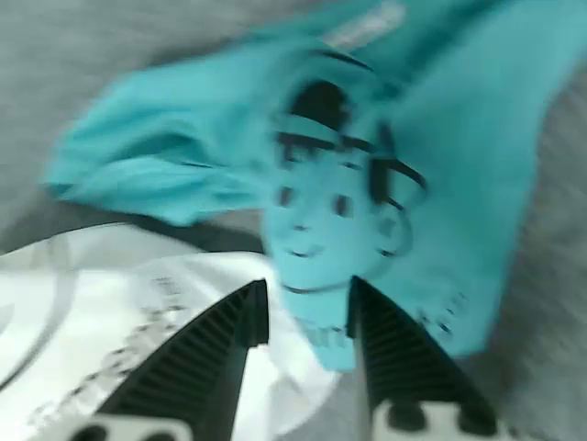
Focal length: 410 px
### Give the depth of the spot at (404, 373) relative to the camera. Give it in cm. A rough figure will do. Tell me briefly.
Measured from the camera, the spot at (404, 373) is 9 cm away.

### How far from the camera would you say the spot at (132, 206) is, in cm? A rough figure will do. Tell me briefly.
From where the picture was taken, the spot at (132, 206) is about 27 cm away.

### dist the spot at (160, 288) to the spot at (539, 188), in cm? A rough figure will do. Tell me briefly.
The estimated distance from the spot at (539, 188) to the spot at (160, 288) is 21 cm.

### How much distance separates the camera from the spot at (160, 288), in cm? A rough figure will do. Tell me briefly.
The estimated depth of the spot at (160, 288) from the camera is 21 cm.

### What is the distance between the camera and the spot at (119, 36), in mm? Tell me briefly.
The estimated depth of the spot at (119, 36) from the camera is 269 mm.

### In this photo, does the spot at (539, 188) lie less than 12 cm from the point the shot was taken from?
No

